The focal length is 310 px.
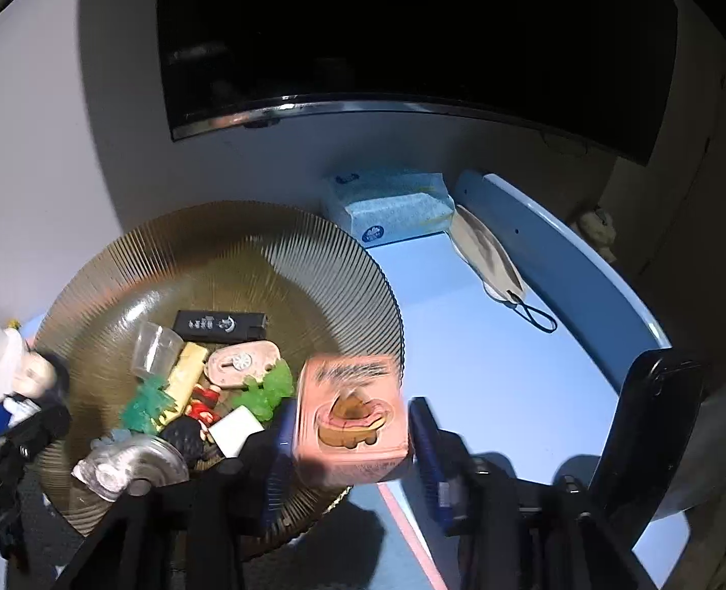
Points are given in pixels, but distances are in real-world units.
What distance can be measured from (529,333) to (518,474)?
0.145m

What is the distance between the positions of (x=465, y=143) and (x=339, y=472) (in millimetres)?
458

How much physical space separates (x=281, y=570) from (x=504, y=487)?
15.7cm

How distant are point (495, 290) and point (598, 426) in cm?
17.8

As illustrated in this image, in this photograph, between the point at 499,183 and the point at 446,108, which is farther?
the point at 499,183

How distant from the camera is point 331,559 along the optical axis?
13.5cm

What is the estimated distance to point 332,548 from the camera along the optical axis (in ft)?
0.461

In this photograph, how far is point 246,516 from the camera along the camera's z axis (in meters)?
0.056

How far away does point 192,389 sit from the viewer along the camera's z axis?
0.193 meters

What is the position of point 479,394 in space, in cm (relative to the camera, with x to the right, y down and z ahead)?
(9.5, 7.9, 23.2)

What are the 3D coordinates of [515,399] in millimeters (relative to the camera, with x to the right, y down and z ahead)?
(129, 85, 230)

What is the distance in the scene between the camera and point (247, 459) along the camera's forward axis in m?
0.074

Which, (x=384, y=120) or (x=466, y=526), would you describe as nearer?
(x=466, y=526)

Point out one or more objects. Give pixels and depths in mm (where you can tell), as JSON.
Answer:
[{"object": "dark monitor", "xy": [398, 41]}, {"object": "face mask", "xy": [489, 255], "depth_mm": 340}, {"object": "pink card box", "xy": [352, 418], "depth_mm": 98}, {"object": "clear cup", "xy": [158, 347]}, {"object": "tissue pack", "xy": [387, 209], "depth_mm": 323}, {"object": "black lighter", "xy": [220, 324], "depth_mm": 230}]

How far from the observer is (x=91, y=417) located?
0.152 m

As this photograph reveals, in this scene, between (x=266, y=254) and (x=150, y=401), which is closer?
(x=150, y=401)

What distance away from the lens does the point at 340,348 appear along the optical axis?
0.718 feet

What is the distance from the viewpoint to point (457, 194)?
1.330 ft
